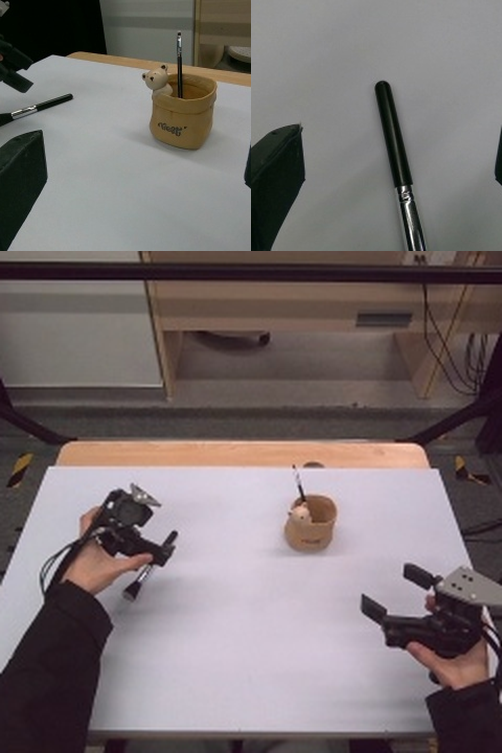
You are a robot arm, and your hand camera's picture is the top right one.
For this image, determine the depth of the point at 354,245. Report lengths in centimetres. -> Estimated at 15.5 centimetres.
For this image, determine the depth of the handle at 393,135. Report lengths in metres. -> Estimated at 0.162 metres.
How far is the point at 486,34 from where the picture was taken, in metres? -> Around 0.184 metres.
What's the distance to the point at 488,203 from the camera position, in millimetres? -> Depth: 152 millimetres.
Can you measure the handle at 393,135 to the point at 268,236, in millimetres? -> About 103 millimetres.
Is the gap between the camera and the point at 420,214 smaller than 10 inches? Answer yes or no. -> yes
